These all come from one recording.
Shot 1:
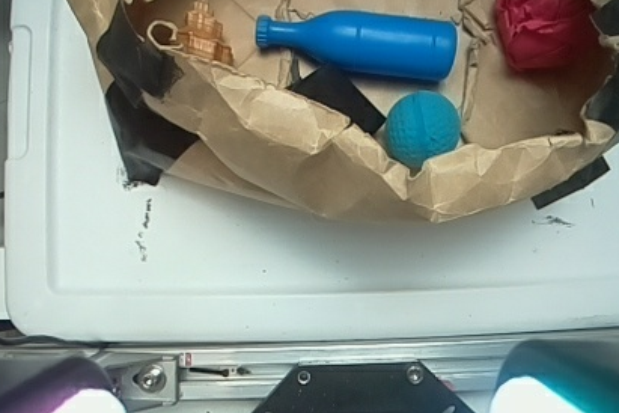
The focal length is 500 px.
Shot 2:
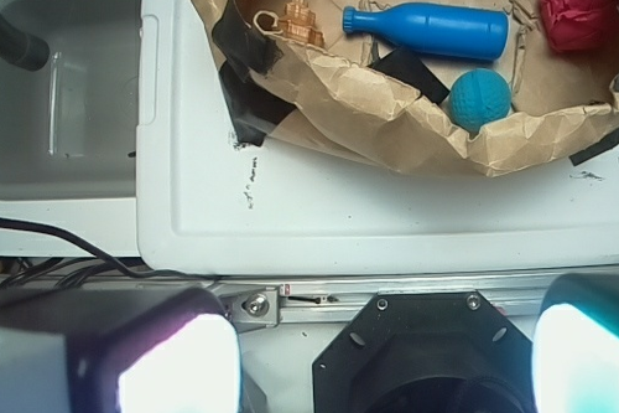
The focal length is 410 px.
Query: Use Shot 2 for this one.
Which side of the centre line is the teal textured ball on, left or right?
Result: right
